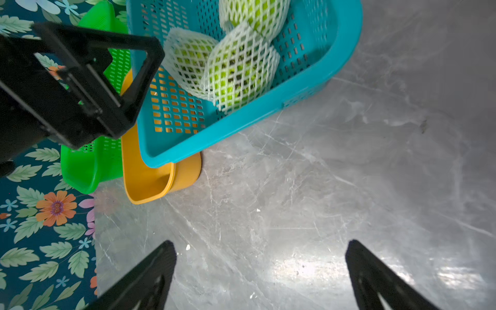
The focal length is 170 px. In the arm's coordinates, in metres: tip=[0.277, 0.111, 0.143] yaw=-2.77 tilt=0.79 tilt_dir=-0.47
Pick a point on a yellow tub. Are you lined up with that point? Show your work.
Yellow tub: at (150, 185)
Going straight down, the gripper lands at: (319, 206)
Offset right in the image ≈ -0.327 m
Offset up in the image ≈ 0.007 m
Image right, in the arm's axes = (cos(yaw), sin(yaw)) = (cos(-2.77), sin(-2.77)) = (-0.932, -0.363)
Image up, in the arm's axes = (-sin(yaw), cos(yaw)) = (0.363, -0.932)
Move = offset right * image right + offset up * image up = -0.327 * (-0.932, -0.363) + 0.007 * (0.363, -0.932) = (0.307, 0.112) m
New position = tip + move = (0.277, 0.111) + (0.307, 0.112) = (0.584, 0.223) m
Length of the move = sqrt(0.307^2 + 0.112^2) = 0.327 m
Lined up (within 0.02 m)? 0.327 >= 0.02, so no
